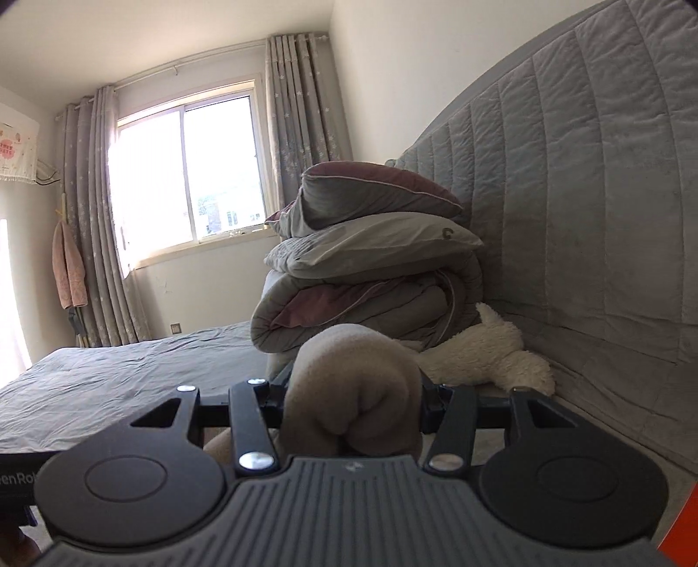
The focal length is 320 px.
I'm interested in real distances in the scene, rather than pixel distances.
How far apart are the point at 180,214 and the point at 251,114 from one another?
105.4cm

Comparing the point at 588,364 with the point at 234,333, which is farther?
the point at 234,333

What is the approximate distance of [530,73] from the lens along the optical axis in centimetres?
49.3

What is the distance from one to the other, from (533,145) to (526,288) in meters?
0.29

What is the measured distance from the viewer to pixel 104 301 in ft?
6.97

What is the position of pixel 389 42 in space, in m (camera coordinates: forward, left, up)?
(1.249, -0.184, 1.215)

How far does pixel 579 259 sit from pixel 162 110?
3.17 metres

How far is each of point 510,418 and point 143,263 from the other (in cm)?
287.0

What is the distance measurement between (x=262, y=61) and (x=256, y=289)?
202.7 centimetres

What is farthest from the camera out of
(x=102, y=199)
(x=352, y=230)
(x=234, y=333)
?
(x=102, y=199)

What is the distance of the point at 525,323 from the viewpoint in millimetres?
577

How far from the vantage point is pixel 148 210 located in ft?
7.66

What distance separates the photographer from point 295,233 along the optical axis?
2.900 feet

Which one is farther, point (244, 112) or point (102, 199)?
point (244, 112)

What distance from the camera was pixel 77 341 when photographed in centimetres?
204.4

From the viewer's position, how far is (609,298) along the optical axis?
1.222ft

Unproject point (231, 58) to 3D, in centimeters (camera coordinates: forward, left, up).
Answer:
(220.7, 106.9, 205.8)

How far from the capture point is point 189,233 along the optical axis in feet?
8.07

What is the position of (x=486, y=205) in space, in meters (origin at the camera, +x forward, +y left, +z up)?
(0.718, -0.325, 0.203)

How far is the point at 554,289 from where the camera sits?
50.3cm

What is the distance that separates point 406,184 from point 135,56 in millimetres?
2783

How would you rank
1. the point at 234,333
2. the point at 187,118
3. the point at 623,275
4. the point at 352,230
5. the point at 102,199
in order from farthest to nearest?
the point at 187,118, the point at 102,199, the point at 234,333, the point at 352,230, the point at 623,275

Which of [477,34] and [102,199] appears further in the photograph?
[102,199]
